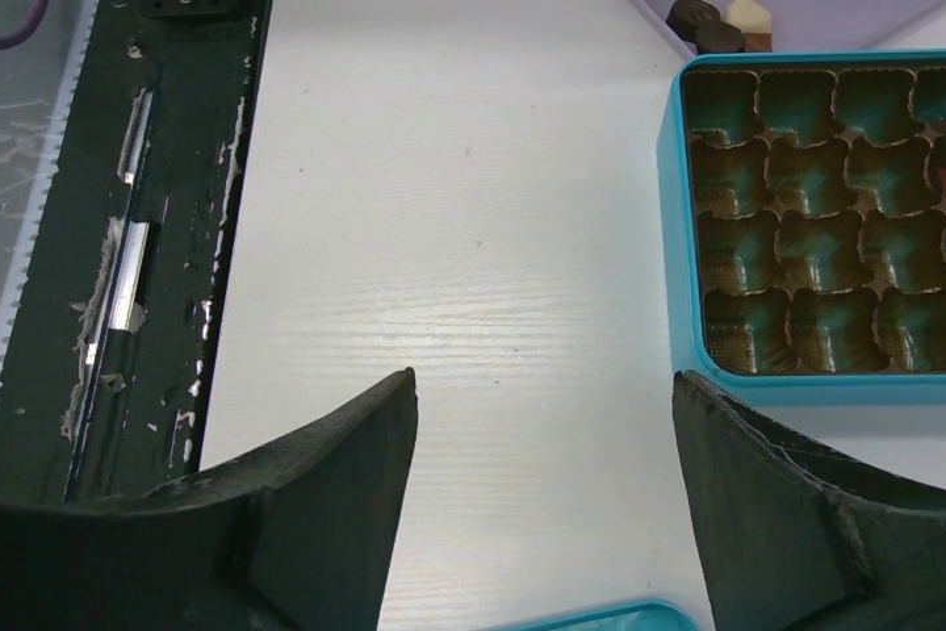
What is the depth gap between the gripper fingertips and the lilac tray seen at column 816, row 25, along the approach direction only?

12.2 inches.

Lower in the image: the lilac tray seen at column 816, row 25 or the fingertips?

The fingertips.

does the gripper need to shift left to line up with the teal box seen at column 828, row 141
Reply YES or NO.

NO.

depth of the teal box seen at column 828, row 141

11.9 inches.

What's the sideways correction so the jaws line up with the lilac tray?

Right 7.2 inches.

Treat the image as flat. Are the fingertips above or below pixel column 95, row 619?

Above.

